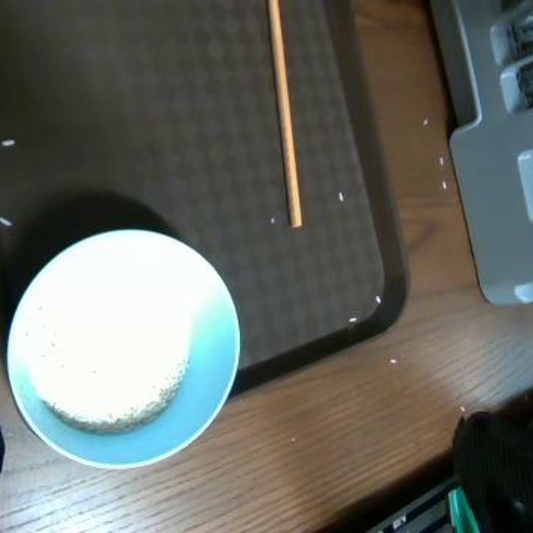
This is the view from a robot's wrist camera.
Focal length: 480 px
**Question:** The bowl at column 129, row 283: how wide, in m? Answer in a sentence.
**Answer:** The real-world width of the bowl at column 129, row 283 is close to 0.119 m.

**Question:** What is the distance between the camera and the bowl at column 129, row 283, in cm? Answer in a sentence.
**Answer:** The depth of the bowl at column 129, row 283 is 27.5 cm.

